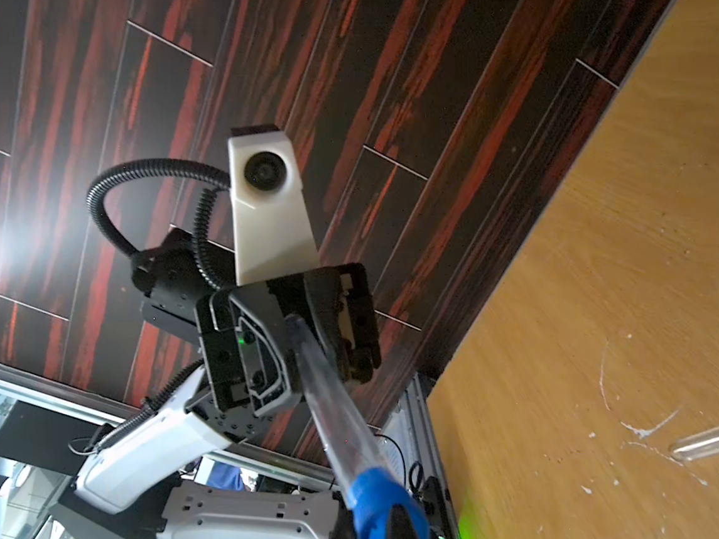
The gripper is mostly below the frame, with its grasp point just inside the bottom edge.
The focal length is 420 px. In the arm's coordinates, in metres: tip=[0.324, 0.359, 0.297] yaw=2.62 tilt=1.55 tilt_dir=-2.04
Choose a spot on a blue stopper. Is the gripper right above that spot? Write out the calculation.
Blue stopper: pixel (377, 507)
Going straight down, the gripper lands: right of the picture
Offset right in the picture ≈ 0.001 m
Offset up in the picture ≈ 0.005 m
Picture right, in the arm's axes = (cos(yaw), sin(yaw)) = (cos(2.62), sin(2.62)) = (-0.867, 0.498)
Picture up, in the arm's axes = (-sin(yaw), cos(yaw)) = (-0.498, -0.867)
Move = offset right × picture right + offset up × picture up = 0.001 × (-0.867, 0.498) + 0.005 × (-0.498, -0.867) = (-0.003, -0.004) m
New position = tip + move = (0.324, 0.359) + (-0.003, -0.004) = (0.321, 0.355) m
Distance to move = √((-0.003)² + (-0.004)²) = 0.005 m
Lined up (within 0.02 m)? 0.005 < 0.02, so yes
